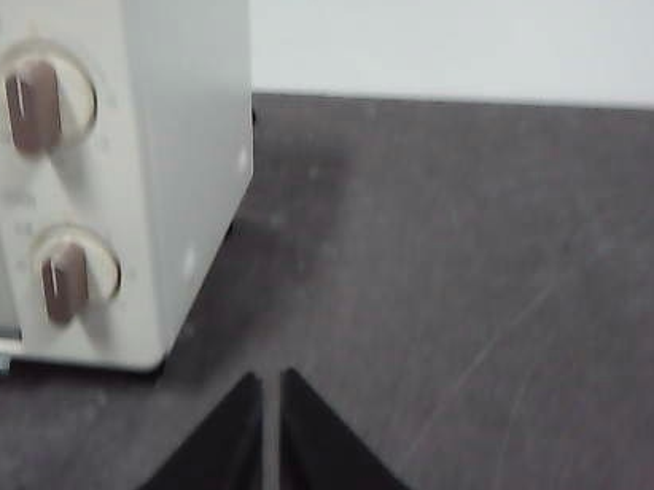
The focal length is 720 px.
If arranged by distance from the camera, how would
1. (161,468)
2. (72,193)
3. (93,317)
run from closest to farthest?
(161,468)
(72,193)
(93,317)

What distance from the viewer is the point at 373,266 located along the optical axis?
44.5 centimetres

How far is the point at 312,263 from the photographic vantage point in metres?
0.44

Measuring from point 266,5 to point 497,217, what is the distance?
33.5 centimetres

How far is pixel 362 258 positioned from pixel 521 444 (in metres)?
0.16

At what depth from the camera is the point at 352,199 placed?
0.52 meters

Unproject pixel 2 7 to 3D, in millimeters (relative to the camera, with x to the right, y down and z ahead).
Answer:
(-110, -81, 234)

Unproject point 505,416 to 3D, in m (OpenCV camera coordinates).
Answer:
(0.080, 0.077, 0.336)

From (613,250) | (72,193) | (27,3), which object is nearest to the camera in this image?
(27,3)

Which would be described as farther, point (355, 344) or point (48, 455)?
point (355, 344)

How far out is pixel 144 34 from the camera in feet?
0.82

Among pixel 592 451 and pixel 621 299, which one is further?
pixel 621 299

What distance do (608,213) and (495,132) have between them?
6.17 inches

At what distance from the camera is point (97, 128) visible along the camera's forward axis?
0.25 m

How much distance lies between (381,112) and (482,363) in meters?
0.36

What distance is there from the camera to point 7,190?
270 millimetres

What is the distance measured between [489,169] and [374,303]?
0.698ft

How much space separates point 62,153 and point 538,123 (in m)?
0.50

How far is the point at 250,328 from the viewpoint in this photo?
1.262ft

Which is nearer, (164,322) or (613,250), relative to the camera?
(164,322)

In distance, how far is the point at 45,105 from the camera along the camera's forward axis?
0.24 m

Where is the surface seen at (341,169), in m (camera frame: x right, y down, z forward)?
(0.011, -0.060, 0.567)

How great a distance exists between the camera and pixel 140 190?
10.50 inches
